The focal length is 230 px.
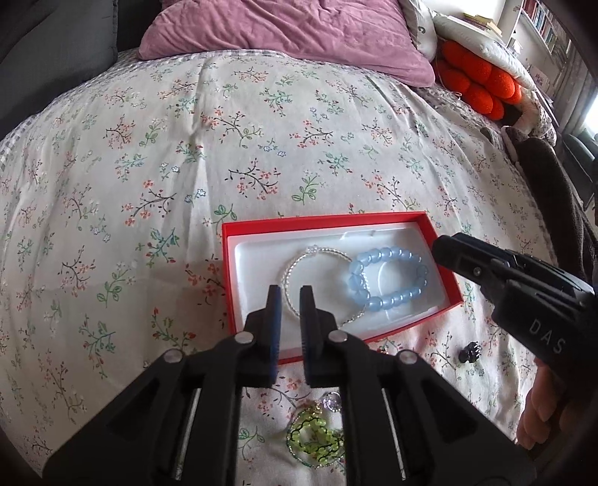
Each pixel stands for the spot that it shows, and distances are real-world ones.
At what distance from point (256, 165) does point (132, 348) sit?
215 millimetres

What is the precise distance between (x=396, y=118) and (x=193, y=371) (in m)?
0.417

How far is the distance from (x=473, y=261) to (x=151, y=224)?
0.249 meters

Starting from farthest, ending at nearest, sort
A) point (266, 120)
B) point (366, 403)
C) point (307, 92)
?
point (307, 92) > point (266, 120) > point (366, 403)

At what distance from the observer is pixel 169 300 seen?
0.520 feet

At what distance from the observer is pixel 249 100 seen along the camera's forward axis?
27.0cm

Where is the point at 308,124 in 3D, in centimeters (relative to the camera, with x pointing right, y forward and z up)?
(2.6, 28.2, 14.9)

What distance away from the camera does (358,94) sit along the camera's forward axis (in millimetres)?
325

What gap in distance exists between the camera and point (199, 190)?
21.1 centimetres

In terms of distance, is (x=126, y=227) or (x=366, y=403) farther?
(x=126, y=227)

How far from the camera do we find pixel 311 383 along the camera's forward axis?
65 millimetres

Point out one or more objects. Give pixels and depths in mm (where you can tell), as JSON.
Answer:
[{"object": "green bracelet", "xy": [316, 437]}, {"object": "red box", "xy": [239, 232], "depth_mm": 155}, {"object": "silver bracelet", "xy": [295, 267]}, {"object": "blue bead bracelet", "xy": [389, 277]}, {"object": "flowered bed", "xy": [187, 168], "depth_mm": 221}]

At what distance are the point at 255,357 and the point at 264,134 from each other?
25.4cm

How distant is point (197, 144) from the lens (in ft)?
0.785

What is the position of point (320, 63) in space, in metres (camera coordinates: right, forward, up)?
(0.068, 0.397, 0.375)

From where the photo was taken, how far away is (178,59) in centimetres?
30.9

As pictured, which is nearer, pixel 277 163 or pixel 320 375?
pixel 320 375

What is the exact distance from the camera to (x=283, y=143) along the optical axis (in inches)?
10.35
